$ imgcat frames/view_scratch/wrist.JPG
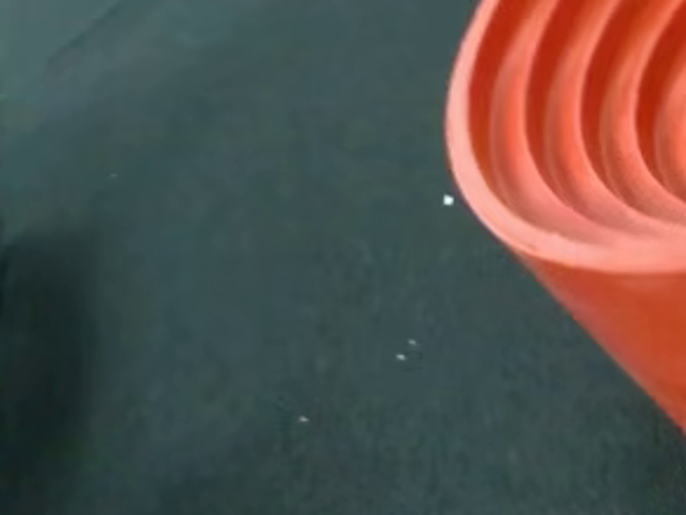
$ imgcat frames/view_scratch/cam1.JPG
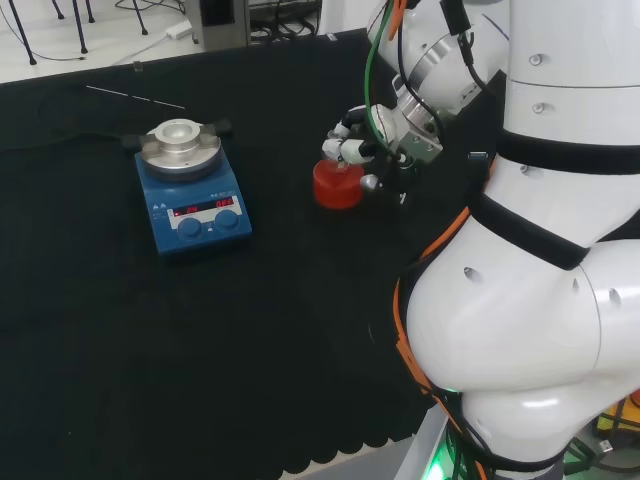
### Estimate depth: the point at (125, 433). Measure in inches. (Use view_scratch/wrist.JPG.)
11.0 inches

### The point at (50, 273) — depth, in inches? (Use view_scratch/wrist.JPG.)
13.9 inches

